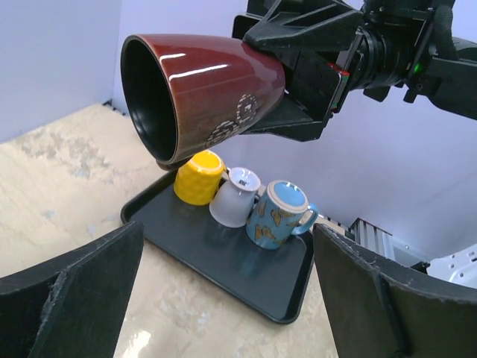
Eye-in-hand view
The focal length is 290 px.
(1) Would the black tray @ [269, 279] be close enough for the gripper fingertips to reach if they can move at most 0.6 meters in a straight line?
Solution: Yes.
(2) If we drive the gripper forward 0.11 meters, do the fingertips go past the point where they'd be even with the blue cup @ [273, 220]?
Solution: No.
(3) With the dark red cup @ [197, 89] as the goal, is the required motion of the black tray @ [269, 279] to the left or to the right in the image?
Solution: Left.
(4) Is the mug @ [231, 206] closer to the camera than the dark red cup @ [197, 89]? Answer closer if so, farther if not.
Solution: Farther.
(5) From the mug, is the dark red cup @ [197, 89] down or up in the frame?
Solution: Up.
